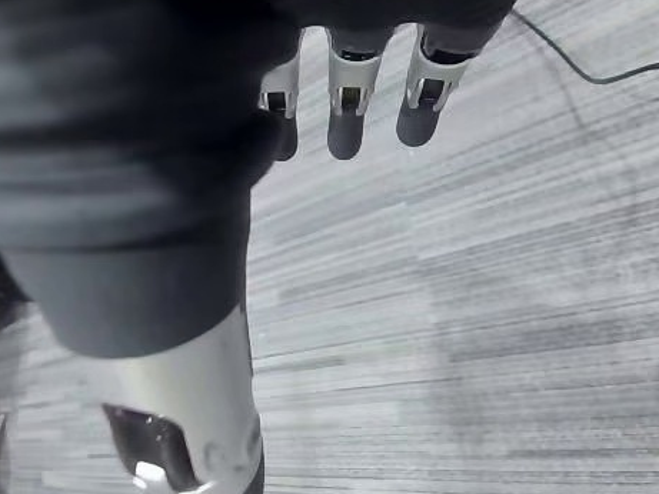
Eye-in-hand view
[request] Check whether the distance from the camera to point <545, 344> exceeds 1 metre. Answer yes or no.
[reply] no
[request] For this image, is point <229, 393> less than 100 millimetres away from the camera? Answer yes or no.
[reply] yes
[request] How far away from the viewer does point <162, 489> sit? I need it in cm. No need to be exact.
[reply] 7 centimetres
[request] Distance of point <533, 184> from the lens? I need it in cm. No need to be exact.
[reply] 60 centimetres
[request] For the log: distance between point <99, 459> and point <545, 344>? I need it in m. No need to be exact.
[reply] 1.12 metres
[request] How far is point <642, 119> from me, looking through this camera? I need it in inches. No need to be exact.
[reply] 21 inches
